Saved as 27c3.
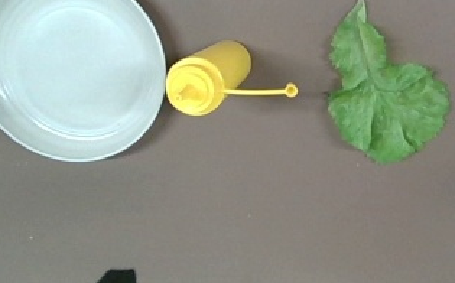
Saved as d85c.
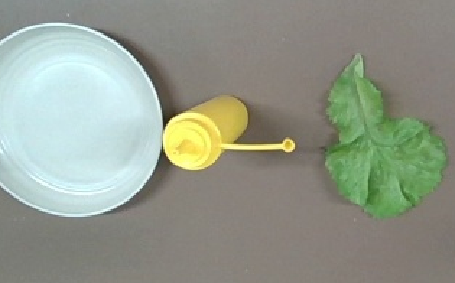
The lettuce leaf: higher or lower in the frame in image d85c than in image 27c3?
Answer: lower
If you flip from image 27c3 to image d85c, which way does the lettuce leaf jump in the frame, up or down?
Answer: down
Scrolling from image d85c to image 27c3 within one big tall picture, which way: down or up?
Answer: down
